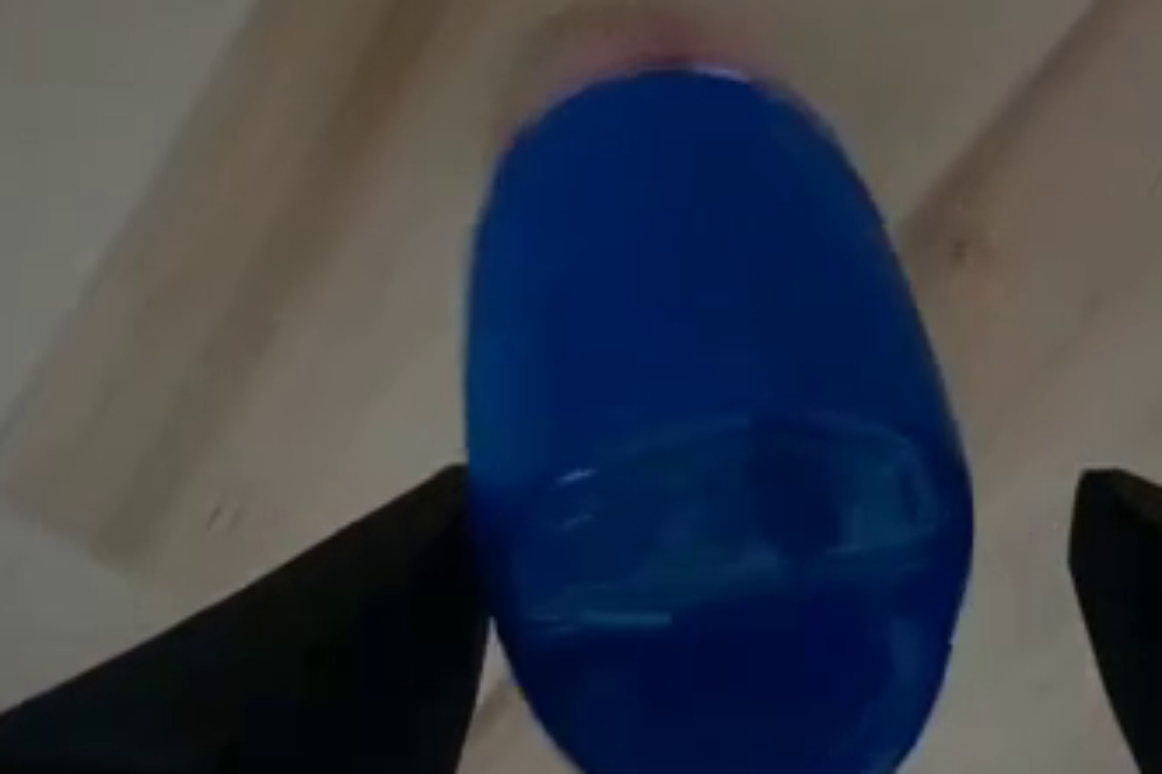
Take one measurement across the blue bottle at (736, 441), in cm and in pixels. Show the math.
Physical span ≈ 4.1 cm
Opposite edges: (474, 508), (943, 390)
Span in pixels = √((943 - 474)² + (508 - 390)²) = 484 px
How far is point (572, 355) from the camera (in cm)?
9.7
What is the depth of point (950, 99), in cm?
16.7
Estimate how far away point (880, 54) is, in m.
0.164
